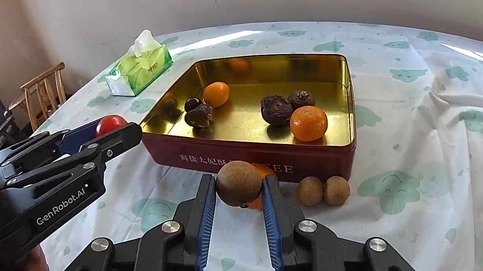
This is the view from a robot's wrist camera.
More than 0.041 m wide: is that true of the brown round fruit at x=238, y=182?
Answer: no
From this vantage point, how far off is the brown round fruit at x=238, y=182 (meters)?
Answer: about 0.111 m
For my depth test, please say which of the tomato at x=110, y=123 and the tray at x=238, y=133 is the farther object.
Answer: the tray
